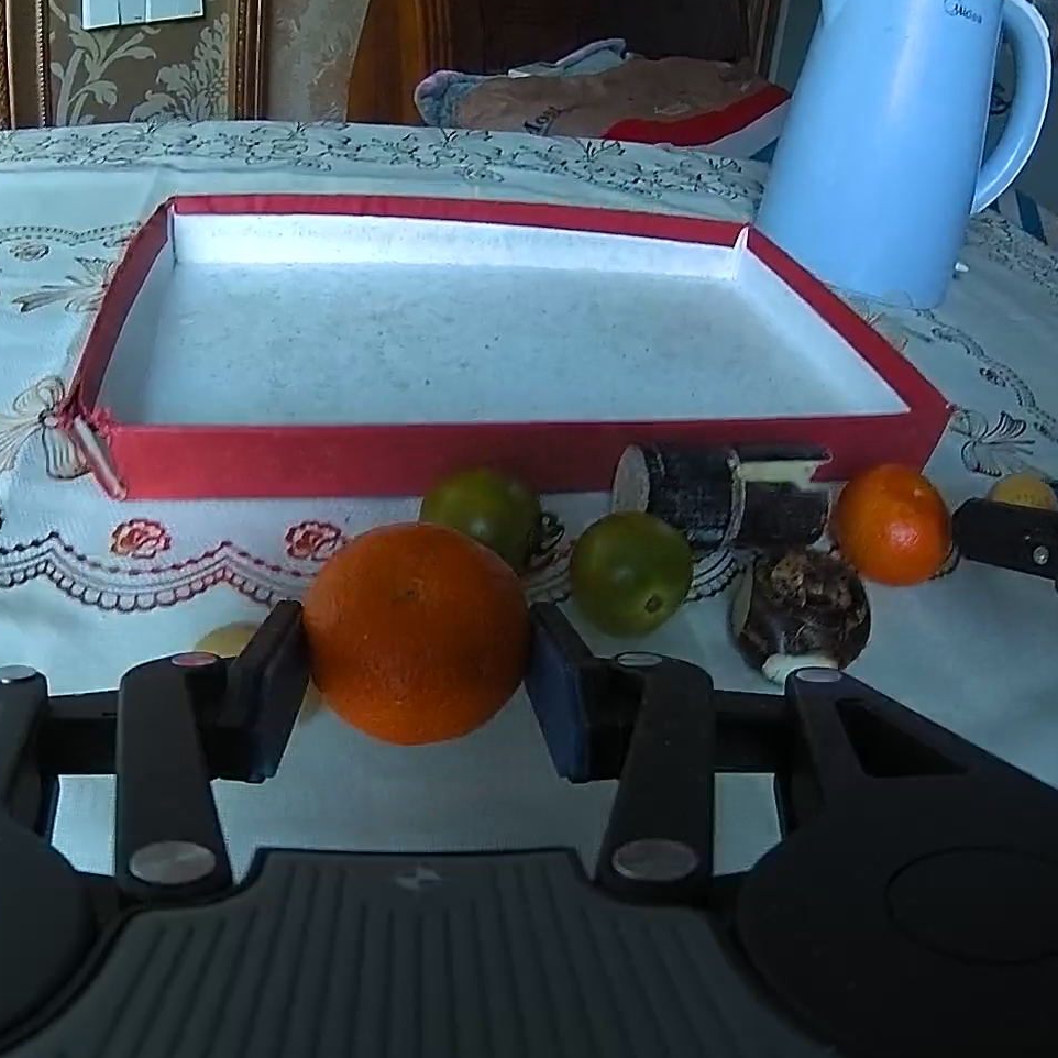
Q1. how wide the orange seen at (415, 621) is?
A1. Around 38 mm.

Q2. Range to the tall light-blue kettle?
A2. Around 448 mm.

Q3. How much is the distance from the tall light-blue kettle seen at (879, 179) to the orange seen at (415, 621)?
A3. Around 469 mm.

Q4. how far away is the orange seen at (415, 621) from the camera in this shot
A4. Around 133 mm.

